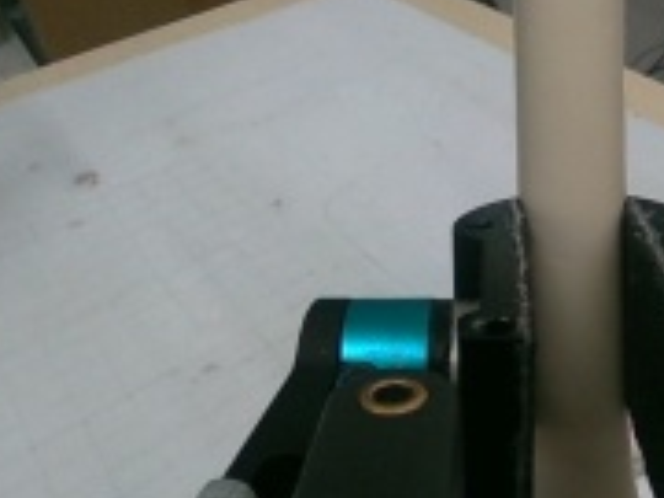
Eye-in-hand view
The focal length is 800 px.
How far does the slotted spoon at pixel column 569, row 35 lie from the point of view of this shot? (in millimetres) Format: JSON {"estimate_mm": 92}
What is the Euclidean distance between the surface at column 60, row 12 and the slotted spoon at pixel column 569, row 35? (in millimetres) Format: JSON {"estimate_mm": 2145}
Need depth of the surface at column 60, row 12 from the camera. (in millimetres) Format: JSON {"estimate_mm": 2061}
What is the Euclidean distance between the surface at column 57, row 20 and the surface at column 551, row 27? (in millimetres) Format: JSON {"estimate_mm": 2145}
